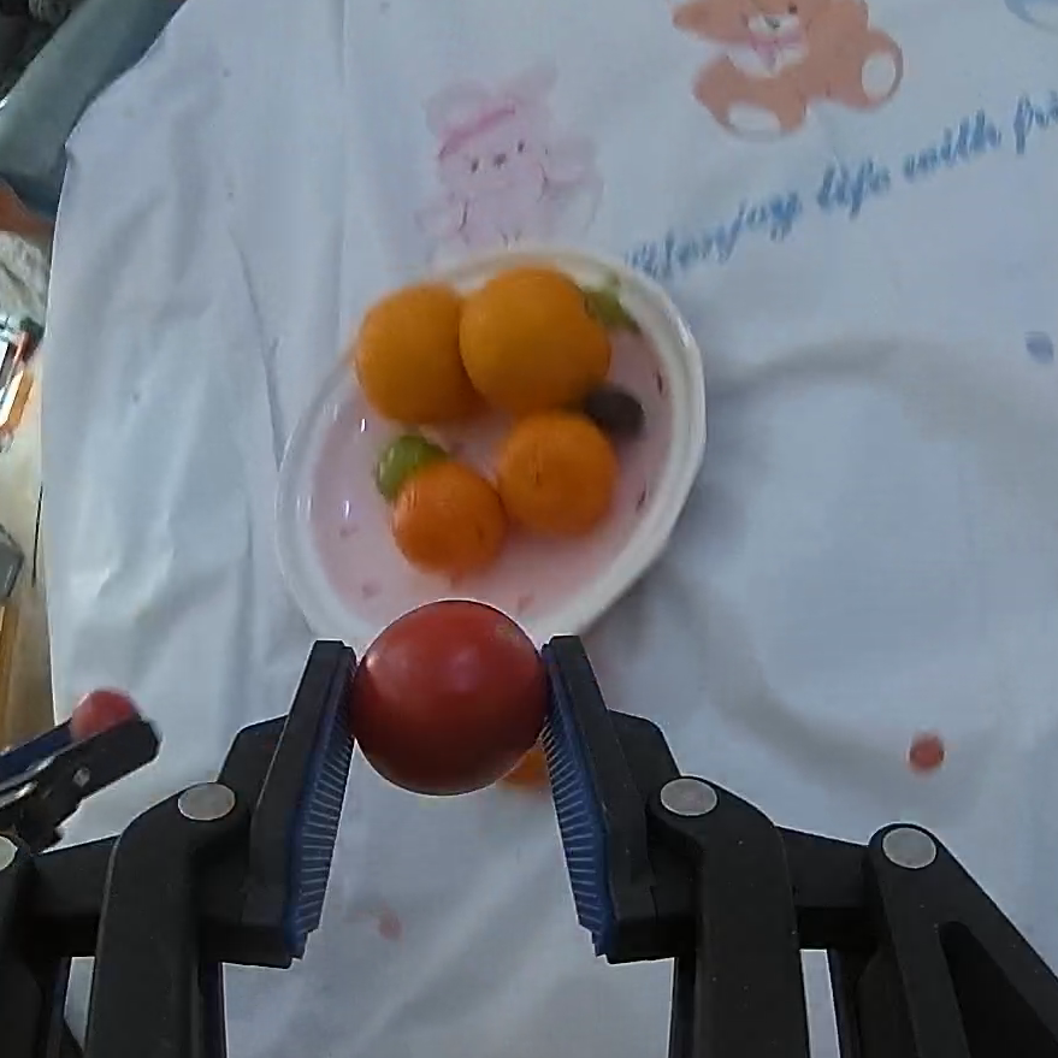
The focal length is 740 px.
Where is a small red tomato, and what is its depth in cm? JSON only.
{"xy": [447, 696], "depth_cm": 10.1}
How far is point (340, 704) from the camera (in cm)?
10.4
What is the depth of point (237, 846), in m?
0.075
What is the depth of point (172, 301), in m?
0.505
